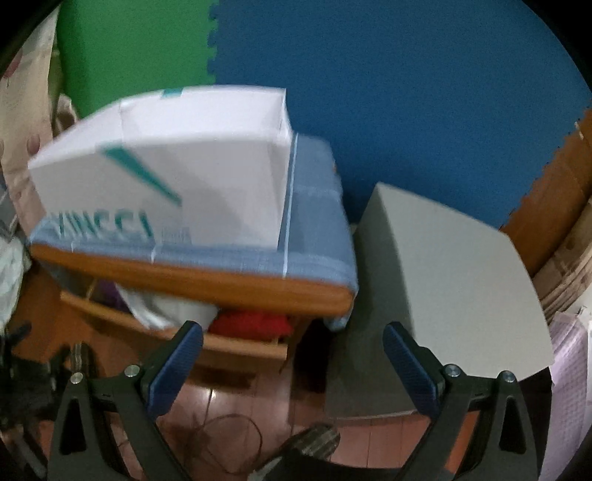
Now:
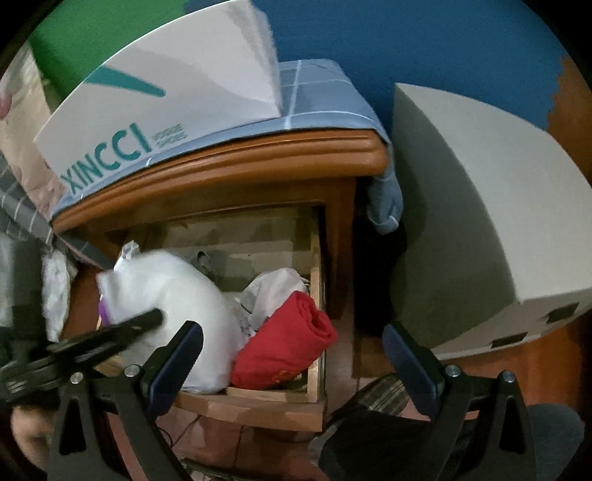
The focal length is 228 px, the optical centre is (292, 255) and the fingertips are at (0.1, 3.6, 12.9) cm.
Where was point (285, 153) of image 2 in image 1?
[277, 292]
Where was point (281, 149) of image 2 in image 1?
[275, 289]
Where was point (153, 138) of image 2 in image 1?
[159, 231]
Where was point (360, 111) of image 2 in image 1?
[342, 256]
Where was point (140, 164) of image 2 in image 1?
[142, 250]
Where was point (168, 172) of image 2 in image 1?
[170, 272]
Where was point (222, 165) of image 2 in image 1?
[221, 286]
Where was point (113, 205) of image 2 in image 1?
[107, 272]
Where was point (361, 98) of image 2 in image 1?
[345, 228]
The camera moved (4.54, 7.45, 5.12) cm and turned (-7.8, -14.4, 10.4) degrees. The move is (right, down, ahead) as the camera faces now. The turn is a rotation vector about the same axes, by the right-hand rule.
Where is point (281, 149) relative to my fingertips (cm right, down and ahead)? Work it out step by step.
Match in image 1: (275, 289)
Lens distortion: too large to triangulate
Depth ≈ 14.5 cm
Right of the camera ≈ -0.7 cm
Down from the camera ≈ -7.3 cm
Offset = (right, down, depth) − fingertips = (-0.7, -7.3, 14.5) − (0.1, 3.6, 12.9) = (-0.8, -10.9, 1.6) cm
Would closing now pinch that exact spot? no
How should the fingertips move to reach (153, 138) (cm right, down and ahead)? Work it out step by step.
Match in image 1: (159, 231)
Lens distortion: too large to triangulate
Depth ≈ 16.0 cm
Right of the camera ≈ -12.7 cm
Down from the camera ≈ -10.7 cm
Offset = (right, down, depth) − fingertips = (-12.7, -10.7, 16.0) − (0.1, 3.6, 12.9) = (-12.8, -14.3, 3.1) cm
Would closing now pinch that exact spot? no
